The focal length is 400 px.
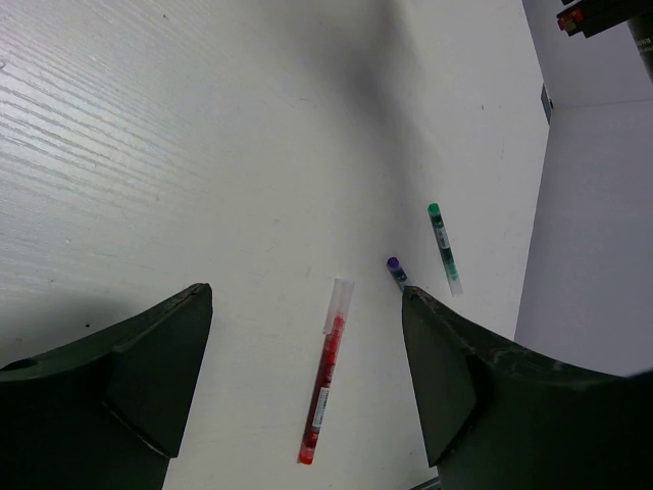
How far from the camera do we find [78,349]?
0.085 m

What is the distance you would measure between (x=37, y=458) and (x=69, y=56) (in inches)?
6.24

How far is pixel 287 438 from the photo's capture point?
0.942 ft

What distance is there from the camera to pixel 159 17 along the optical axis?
7.35 inches

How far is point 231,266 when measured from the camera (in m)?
0.234

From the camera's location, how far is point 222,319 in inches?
9.17

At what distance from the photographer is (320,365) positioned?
0.307 m

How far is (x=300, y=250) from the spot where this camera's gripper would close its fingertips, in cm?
12.9

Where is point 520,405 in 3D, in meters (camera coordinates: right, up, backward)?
(0.031, -0.024, -0.060)

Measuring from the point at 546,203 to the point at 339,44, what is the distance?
72.5cm

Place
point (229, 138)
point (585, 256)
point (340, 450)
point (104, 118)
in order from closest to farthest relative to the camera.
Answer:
point (104, 118), point (229, 138), point (340, 450), point (585, 256)

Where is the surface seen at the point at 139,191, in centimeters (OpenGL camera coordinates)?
(-8.5, 2.7, -18.8)

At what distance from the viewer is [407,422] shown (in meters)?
0.439

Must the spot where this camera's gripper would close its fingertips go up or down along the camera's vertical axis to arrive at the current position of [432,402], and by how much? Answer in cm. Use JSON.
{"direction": "down", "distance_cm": 2.5}

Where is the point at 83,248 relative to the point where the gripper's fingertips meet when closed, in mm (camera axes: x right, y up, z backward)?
(-97, 17, -22)

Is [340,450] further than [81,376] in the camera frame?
Yes

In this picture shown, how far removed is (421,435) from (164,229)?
411 millimetres

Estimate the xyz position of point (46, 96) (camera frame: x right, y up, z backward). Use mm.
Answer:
(-107, 60, -156)

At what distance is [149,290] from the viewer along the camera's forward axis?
0.645 feet

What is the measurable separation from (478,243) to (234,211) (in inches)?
16.58

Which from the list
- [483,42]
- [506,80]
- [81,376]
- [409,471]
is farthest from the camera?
[506,80]

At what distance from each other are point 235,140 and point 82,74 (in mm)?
81

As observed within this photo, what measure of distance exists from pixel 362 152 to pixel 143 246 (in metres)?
0.192

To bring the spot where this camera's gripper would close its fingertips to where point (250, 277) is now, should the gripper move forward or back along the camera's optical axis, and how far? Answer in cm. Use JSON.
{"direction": "forward", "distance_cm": 9.6}

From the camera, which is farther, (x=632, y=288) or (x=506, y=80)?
(x=632, y=288)

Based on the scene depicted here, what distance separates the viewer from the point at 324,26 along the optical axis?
27.4 centimetres

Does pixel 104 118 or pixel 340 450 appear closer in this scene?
pixel 104 118
